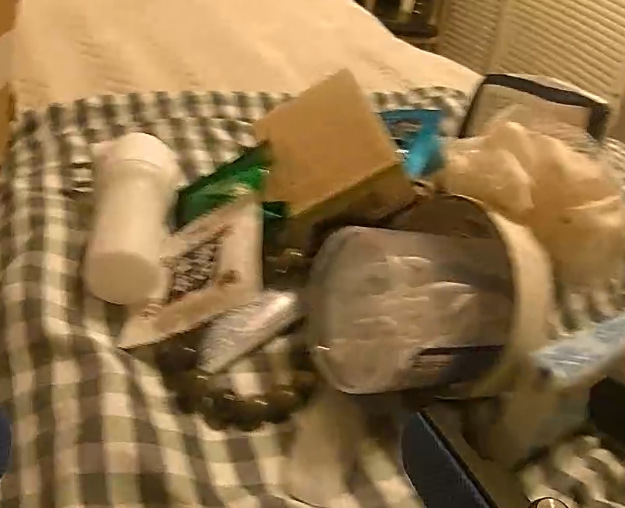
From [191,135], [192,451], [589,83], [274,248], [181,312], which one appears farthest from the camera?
[589,83]

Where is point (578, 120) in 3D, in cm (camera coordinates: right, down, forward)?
(13.5, -6.5, 20.3)

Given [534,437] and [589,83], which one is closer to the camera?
[534,437]

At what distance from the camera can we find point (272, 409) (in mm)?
176

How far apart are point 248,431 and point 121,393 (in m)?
0.050

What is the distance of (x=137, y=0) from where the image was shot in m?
0.423

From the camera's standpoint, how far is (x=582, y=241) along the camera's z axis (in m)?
0.172

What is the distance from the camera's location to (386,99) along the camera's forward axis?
0.371 metres

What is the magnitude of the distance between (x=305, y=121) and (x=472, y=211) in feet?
0.416

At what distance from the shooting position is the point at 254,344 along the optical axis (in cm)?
19.9

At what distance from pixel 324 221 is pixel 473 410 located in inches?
4.43

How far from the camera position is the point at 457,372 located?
164 millimetres

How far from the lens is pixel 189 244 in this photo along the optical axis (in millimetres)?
212

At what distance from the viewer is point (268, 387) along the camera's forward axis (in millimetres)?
185

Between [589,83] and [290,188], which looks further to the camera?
[589,83]

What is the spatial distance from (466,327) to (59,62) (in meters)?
0.356

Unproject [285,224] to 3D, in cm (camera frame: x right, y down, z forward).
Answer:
(-1.3, -1.4, 22.8)

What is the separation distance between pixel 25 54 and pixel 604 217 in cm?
41.5

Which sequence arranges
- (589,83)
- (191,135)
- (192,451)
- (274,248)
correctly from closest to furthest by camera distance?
(192,451) → (274,248) → (191,135) → (589,83)

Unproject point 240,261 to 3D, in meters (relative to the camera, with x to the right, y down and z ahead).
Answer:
(-0.028, 0.003, 0.188)

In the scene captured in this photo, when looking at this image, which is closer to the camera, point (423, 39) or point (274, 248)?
point (274, 248)

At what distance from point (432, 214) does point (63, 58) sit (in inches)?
12.54

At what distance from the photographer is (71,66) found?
32.9 centimetres
